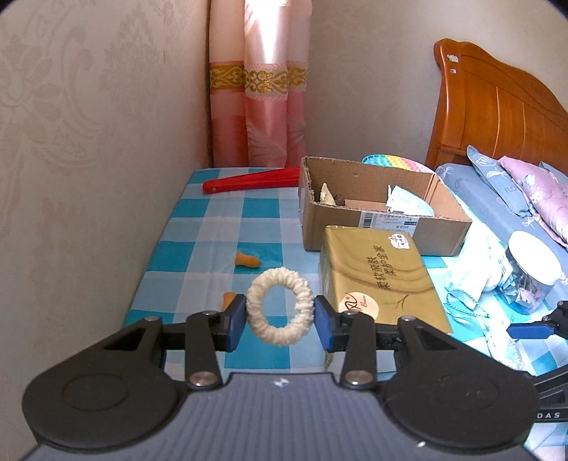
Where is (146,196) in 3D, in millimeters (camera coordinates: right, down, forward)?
(-163, -51, 289)

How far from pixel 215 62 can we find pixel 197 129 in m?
0.169

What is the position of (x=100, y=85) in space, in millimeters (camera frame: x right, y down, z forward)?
(-153, -130, 156)

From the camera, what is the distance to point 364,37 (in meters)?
0.828

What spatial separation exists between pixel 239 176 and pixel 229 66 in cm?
28.2

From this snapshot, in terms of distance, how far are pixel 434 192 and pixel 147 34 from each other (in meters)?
0.469

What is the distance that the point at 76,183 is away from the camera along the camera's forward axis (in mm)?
151

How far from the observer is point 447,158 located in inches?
38.44

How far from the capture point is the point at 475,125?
2.874 feet

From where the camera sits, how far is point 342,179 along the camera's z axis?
394mm

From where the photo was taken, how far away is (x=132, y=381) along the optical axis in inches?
2.13

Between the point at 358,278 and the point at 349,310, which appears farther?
the point at 358,278

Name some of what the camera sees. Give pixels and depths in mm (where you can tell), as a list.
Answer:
- open cardboard box (376, 209)
- face mask (408, 202): 350 mm
- cream knitted ring (280, 312)
- gold tissue box (376, 280): 201 mm
- red folded fan (249, 183): 436 mm

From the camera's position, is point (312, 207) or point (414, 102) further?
point (414, 102)

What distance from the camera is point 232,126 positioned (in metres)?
0.579

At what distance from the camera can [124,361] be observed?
0.062m

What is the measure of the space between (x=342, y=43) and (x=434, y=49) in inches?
17.47

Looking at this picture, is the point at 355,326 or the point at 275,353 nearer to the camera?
the point at 355,326
